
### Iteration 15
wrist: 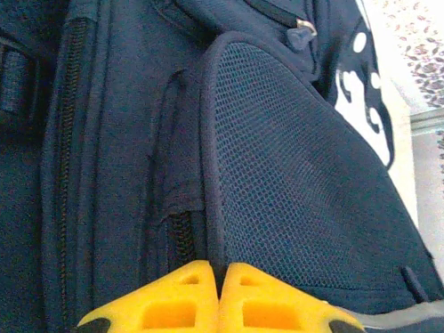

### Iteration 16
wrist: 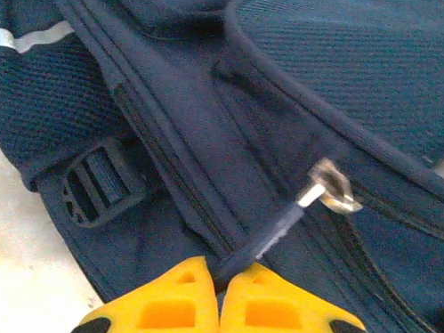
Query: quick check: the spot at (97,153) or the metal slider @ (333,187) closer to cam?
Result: The metal slider @ (333,187) is nearer.
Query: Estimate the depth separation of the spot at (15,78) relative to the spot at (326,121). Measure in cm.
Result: 7.7 cm behind.
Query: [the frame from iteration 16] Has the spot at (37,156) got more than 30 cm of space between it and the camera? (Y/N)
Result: N
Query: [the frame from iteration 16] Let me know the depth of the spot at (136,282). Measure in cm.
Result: Close to 16.2 cm.
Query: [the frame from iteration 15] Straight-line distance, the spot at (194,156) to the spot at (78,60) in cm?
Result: My estimate is 6.2 cm.
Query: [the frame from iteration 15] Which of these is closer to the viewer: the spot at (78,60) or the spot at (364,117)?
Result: The spot at (78,60), by the look of it.
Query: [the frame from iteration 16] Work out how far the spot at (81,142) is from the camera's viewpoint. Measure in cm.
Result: Depth: 16.4 cm.
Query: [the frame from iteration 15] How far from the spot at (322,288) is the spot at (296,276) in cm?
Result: Just about 1.8 cm.
